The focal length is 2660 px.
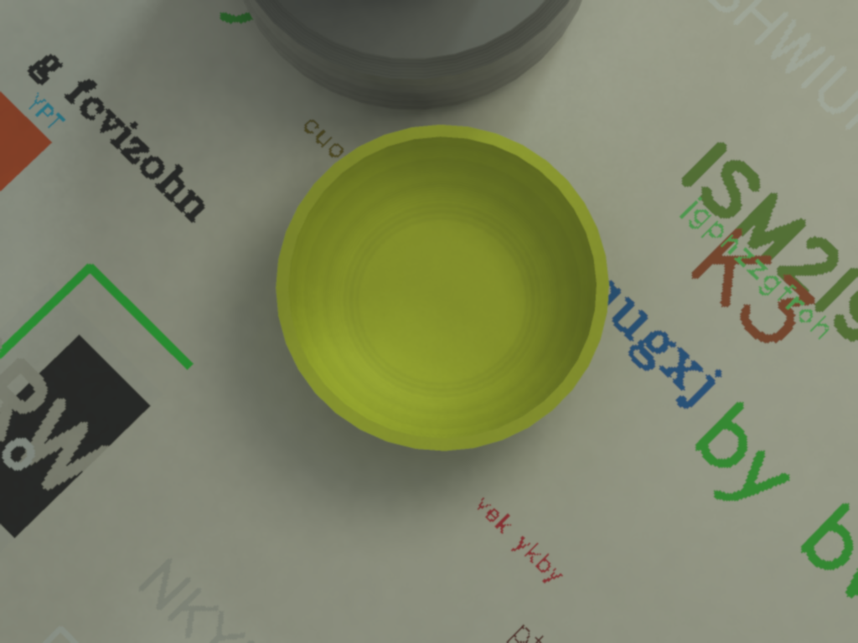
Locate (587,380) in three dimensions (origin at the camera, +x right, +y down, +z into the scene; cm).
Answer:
(3.9, 1.4, 65.2)

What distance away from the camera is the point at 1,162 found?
2.174 feet

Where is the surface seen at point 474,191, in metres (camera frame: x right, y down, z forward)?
(0.011, -0.032, 0.653)

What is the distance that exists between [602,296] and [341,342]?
65mm

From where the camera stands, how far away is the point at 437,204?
65.5 cm

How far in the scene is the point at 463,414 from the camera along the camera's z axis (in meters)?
0.64

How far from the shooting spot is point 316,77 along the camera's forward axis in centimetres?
65.7

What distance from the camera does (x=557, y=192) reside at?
25.20 inches

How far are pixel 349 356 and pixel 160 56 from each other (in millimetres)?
92

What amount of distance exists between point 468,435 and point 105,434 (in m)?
0.09

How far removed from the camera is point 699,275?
657 mm

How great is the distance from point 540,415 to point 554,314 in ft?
0.10

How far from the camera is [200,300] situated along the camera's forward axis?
656 millimetres

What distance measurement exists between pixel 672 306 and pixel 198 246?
0.387 ft

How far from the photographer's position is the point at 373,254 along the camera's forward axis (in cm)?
65.4

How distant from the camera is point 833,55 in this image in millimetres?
668

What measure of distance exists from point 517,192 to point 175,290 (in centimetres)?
8.8

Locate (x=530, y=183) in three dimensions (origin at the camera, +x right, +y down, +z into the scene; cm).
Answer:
(2.5, -3.3, 64.5)
